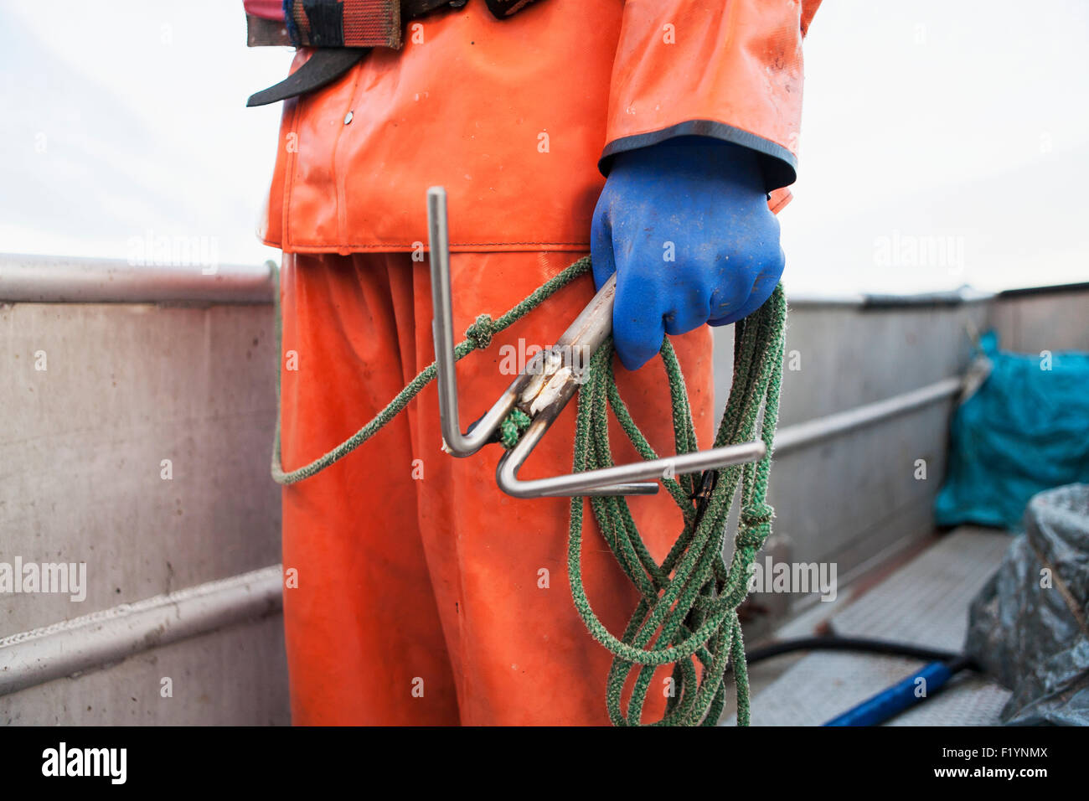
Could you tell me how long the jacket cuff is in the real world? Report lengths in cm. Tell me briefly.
Around 14.3 cm long.
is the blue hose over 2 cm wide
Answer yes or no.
yes
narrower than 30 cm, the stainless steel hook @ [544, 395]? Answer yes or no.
yes
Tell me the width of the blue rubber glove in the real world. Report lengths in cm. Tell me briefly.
I'd put it at 15.6 cm.
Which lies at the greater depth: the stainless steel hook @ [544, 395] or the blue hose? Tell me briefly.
The more distant is the blue hose.
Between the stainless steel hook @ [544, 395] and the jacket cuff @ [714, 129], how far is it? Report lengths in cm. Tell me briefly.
Best guess: 23.9 cm.
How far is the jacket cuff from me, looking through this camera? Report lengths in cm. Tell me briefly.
Around 68.9 cm.
